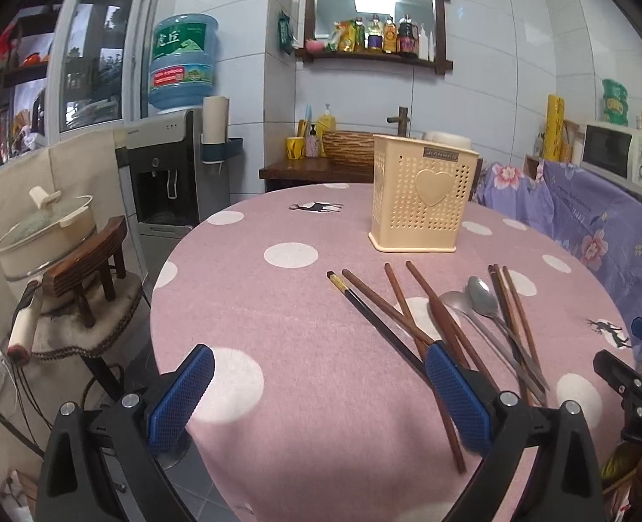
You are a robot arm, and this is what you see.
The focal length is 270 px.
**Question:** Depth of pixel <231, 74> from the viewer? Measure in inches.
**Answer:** About 32.1in.

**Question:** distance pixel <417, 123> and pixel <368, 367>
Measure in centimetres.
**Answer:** The distance is about 129.3cm.

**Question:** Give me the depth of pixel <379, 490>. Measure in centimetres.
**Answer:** I'd estimate 10.3cm.

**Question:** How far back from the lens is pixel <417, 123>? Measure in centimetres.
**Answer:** Close to 112.8cm.

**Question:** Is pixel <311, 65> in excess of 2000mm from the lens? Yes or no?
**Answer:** no

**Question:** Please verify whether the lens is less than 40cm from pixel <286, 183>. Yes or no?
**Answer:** no

